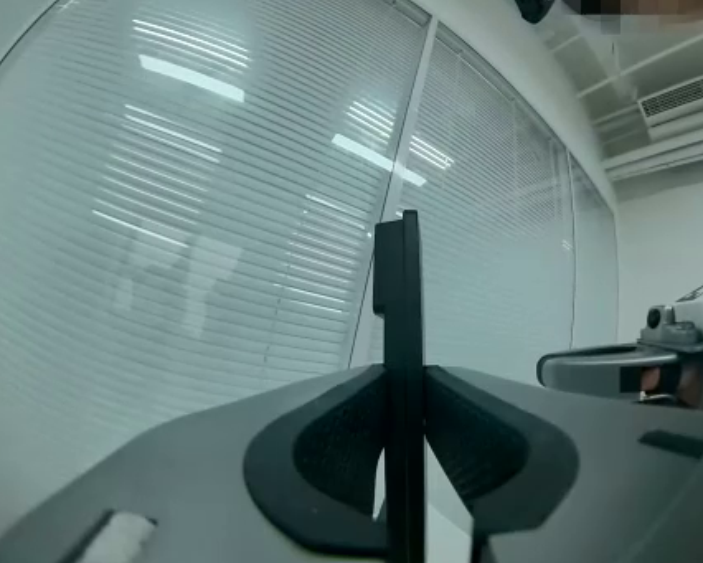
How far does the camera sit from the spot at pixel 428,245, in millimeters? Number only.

605

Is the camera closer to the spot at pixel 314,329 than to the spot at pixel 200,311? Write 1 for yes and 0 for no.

0

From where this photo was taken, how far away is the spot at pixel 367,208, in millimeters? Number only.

553

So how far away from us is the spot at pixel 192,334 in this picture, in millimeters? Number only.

422

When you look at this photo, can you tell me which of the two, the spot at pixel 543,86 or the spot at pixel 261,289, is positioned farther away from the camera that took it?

spot at pixel 543,86

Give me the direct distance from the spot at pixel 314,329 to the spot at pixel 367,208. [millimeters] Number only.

288

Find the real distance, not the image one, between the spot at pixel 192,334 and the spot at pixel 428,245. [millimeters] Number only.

545

